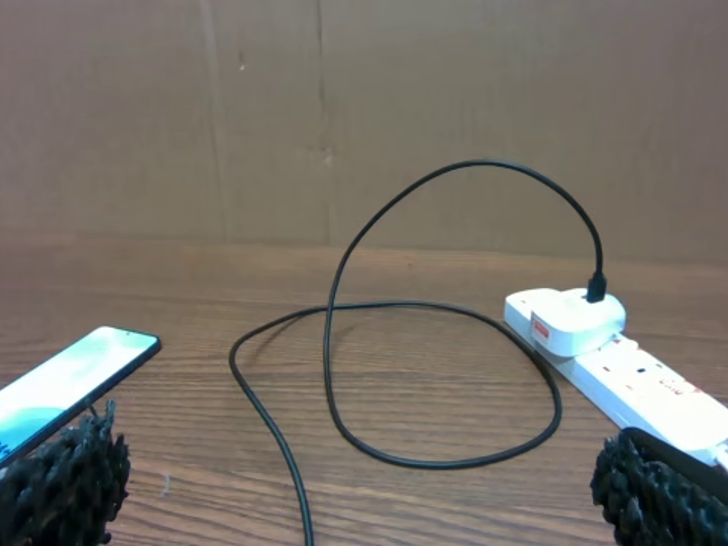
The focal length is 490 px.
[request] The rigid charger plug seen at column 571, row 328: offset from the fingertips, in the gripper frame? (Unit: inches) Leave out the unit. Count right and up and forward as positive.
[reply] (5.8, -4.8, 9.7)
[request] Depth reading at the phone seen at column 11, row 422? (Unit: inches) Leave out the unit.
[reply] 13.9
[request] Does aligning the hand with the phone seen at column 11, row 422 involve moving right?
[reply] nope
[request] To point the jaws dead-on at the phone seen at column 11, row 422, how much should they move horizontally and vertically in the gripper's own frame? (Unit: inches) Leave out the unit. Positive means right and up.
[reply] (-10.4, -6.9)
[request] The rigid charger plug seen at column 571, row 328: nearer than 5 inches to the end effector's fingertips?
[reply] nope
